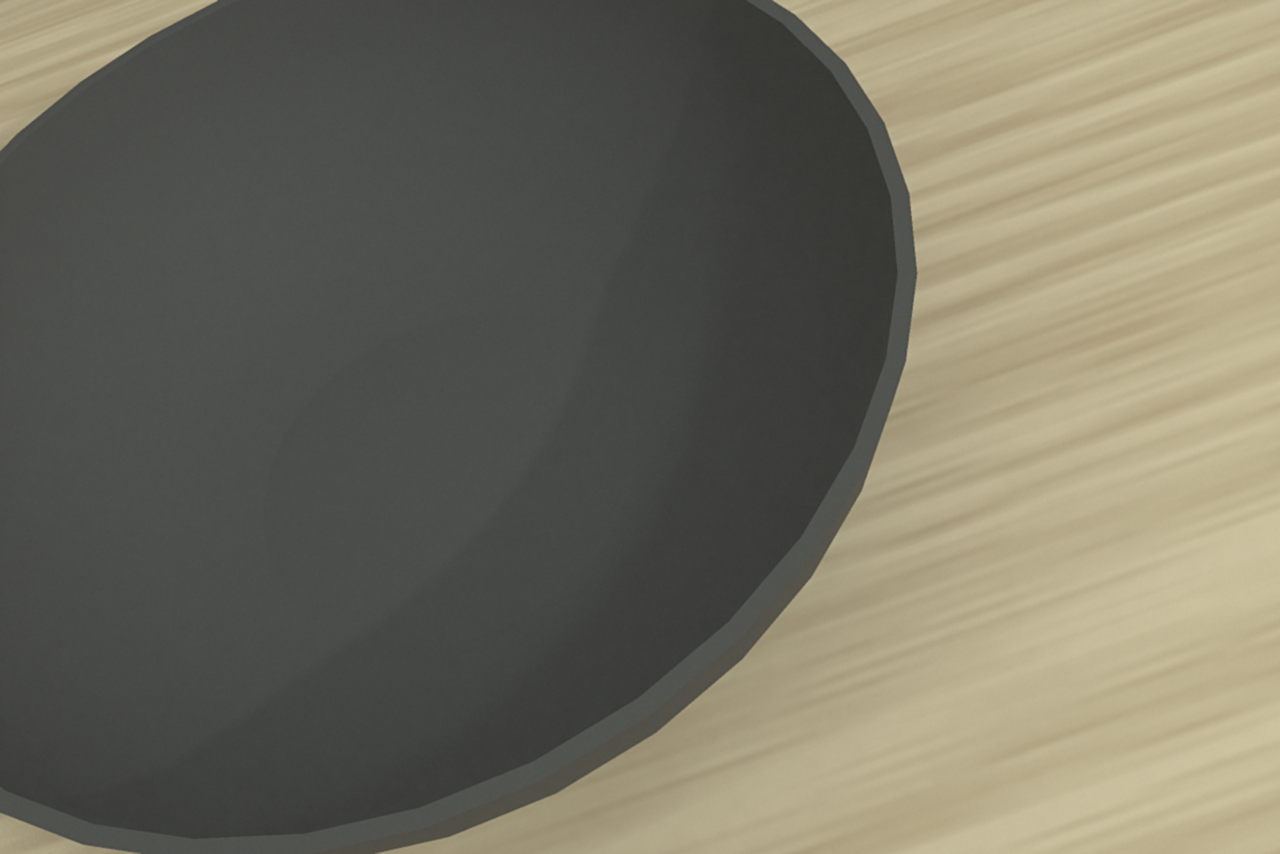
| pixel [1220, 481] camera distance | 26cm |
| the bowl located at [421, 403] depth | 30cm |
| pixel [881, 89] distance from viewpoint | 33cm |
